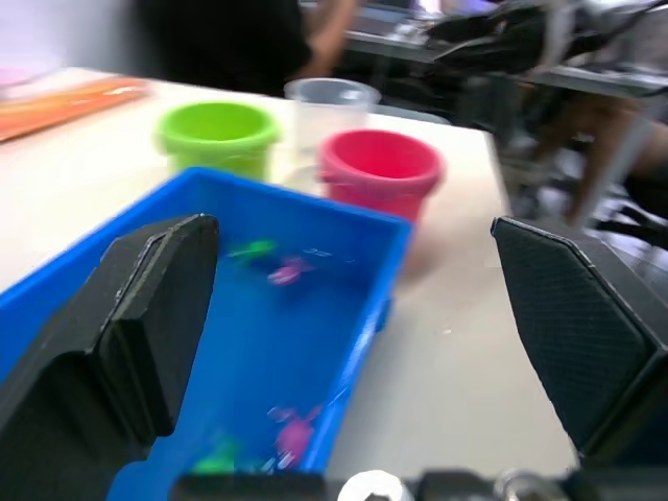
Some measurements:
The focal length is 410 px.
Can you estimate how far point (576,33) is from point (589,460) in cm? 41.4
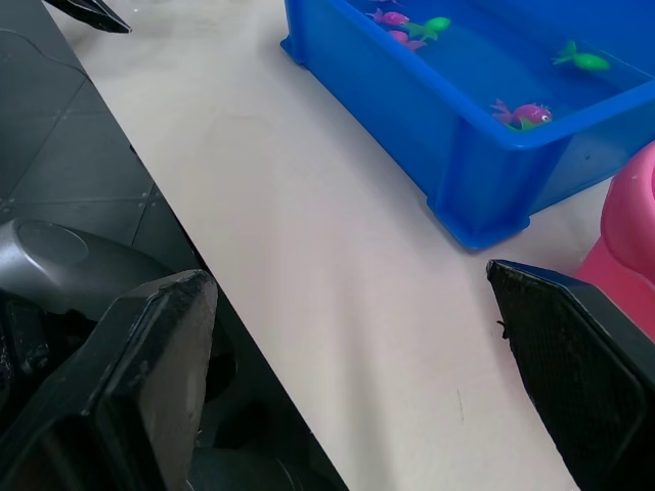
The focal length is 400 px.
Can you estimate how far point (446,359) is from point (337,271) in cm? 7.1
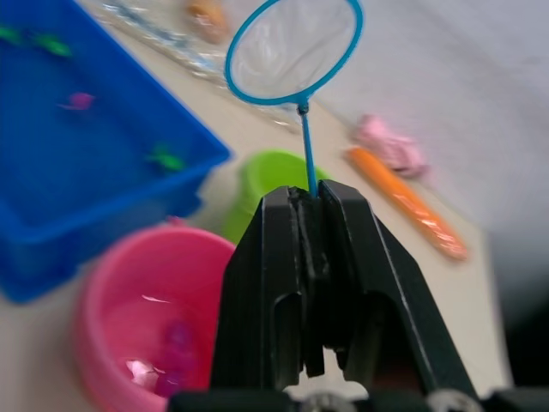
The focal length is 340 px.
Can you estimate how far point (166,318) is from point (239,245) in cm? 19.1
